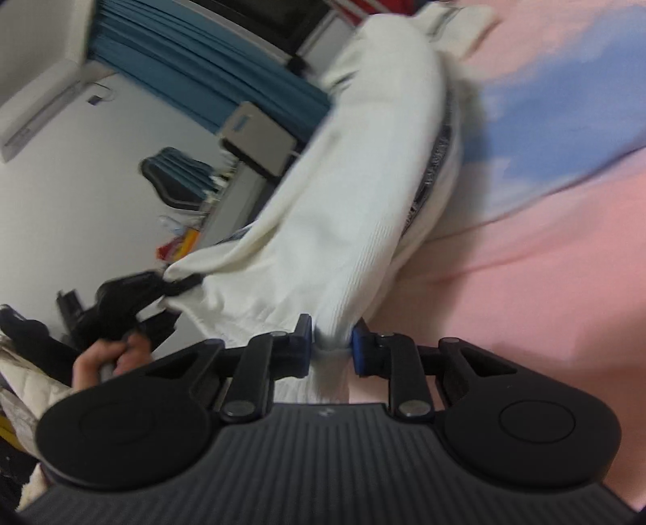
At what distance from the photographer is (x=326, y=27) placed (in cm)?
138.4

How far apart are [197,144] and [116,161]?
63.6 centimetres

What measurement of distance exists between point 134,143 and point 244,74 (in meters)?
0.868

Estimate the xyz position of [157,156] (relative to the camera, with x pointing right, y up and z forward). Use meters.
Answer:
(-1.129, 0.641, 1.664)

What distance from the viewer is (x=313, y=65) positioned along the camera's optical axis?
5.265 ft

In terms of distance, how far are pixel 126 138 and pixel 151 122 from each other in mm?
242

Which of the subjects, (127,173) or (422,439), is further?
(127,173)

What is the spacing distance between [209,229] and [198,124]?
1.190 m

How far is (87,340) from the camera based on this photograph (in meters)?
0.260

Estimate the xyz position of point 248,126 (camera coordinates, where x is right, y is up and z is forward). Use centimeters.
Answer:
(-40.4, 64.2, 137.0)

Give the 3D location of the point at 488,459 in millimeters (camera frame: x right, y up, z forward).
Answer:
(29, -37, 40)

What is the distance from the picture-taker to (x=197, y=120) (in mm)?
1957

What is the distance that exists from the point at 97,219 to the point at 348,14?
166.4 cm

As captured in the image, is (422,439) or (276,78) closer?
(422,439)

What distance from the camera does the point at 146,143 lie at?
1.674m

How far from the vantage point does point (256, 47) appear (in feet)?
4.862

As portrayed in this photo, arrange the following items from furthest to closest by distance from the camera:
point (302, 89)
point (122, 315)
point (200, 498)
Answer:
point (302, 89), point (122, 315), point (200, 498)

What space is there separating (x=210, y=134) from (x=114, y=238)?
3.616 feet

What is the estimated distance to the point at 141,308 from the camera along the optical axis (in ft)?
1.042

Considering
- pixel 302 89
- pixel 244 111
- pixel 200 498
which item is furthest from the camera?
pixel 302 89

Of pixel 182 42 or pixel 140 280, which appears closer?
pixel 140 280

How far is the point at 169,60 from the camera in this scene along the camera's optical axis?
1524mm

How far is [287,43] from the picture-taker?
5.135 ft
